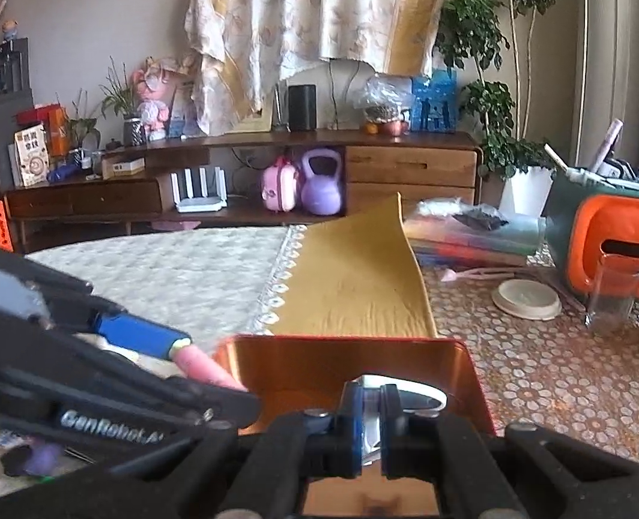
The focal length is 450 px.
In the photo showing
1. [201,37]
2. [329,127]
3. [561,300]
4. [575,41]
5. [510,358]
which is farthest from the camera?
[329,127]

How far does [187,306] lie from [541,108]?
1645mm

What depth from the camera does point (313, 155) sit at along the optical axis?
1.802 metres

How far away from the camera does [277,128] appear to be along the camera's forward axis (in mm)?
2008

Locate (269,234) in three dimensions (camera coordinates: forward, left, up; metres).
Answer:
(0.715, 0.080, 0.041)

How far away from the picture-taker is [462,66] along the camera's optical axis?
5.504 ft

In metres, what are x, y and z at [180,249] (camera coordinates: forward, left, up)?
(0.678, 0.218, 0.018)

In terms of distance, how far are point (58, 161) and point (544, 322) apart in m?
2.627

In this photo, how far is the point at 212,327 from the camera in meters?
0.466

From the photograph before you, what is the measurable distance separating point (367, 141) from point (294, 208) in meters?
0.420

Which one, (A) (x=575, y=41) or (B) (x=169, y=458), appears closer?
(B) (x=169, y=458)

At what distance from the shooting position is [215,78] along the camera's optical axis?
1.879 m

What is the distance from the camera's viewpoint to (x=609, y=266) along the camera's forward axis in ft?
1.338

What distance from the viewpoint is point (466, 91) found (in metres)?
1.762

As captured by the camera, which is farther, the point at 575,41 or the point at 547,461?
the point at 575,41

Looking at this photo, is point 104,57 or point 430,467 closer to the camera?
point 430,467

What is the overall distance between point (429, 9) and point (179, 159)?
50.24 inches

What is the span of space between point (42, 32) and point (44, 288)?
2852mm

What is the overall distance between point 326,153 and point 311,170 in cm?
9.4

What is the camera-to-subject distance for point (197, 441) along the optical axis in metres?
0.081

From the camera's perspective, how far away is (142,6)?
1.914 m

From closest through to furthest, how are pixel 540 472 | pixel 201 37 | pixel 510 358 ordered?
1. pixel 540 472
2. pixel 510 358
3. pixel 201 37

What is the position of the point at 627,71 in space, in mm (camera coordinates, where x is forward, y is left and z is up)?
(1226, -1074, 709)
